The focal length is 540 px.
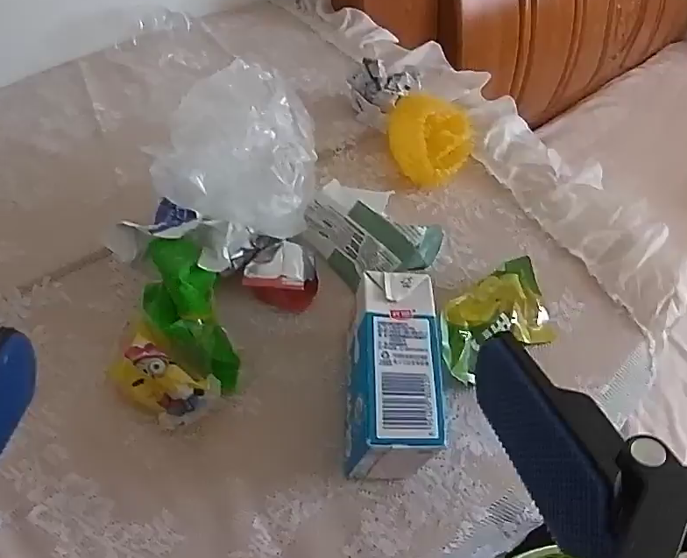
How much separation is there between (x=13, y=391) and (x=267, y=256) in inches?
10.34

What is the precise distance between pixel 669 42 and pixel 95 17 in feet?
5.292

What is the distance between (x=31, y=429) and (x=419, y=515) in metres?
0.239

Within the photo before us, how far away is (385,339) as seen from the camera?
0.287 m

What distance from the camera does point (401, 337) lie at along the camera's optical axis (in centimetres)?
28.9

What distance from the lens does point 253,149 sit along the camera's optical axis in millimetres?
279

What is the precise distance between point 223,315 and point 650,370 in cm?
34.0

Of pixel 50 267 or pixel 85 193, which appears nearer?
pixel 50 267

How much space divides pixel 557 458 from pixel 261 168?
23.0 cm

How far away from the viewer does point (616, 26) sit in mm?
963

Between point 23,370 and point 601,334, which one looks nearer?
point 23,370

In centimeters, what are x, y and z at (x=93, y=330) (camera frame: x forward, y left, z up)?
(33.6, 16.6, -3.9)

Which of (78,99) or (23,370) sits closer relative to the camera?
(23,370)

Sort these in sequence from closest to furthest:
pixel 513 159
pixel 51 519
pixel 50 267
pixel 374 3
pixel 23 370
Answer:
pixel 23 370 < pixel 51 519 < pixel 50 267 < pixel 513 159 < pixel 374 3

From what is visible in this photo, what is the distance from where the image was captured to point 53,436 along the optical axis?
289mm

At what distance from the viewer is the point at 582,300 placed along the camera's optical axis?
1.299 ft

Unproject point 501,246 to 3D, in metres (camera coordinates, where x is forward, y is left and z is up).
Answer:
(0.419, -0.127, 0.023)

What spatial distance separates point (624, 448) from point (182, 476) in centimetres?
26.8

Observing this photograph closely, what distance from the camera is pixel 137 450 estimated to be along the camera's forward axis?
29.6cm

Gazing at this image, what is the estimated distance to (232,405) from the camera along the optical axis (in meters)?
0.323

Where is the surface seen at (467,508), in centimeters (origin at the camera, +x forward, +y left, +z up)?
(30.0, -7.8, -13.9)

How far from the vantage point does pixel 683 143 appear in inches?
42.05

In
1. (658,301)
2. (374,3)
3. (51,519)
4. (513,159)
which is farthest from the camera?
(374,3)
